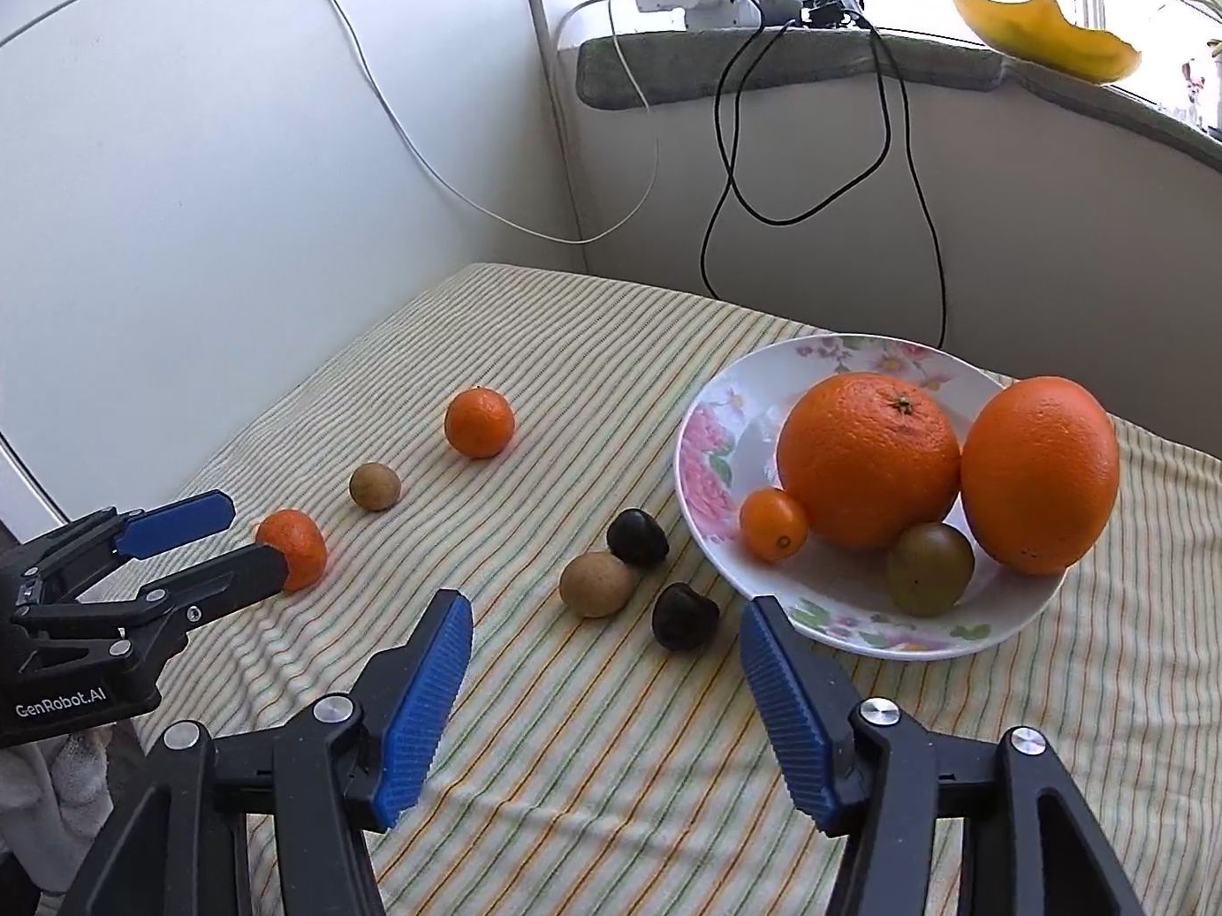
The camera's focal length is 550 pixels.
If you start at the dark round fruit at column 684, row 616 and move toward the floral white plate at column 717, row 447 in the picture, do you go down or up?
Up.
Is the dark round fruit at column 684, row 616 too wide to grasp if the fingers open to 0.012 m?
Yes.
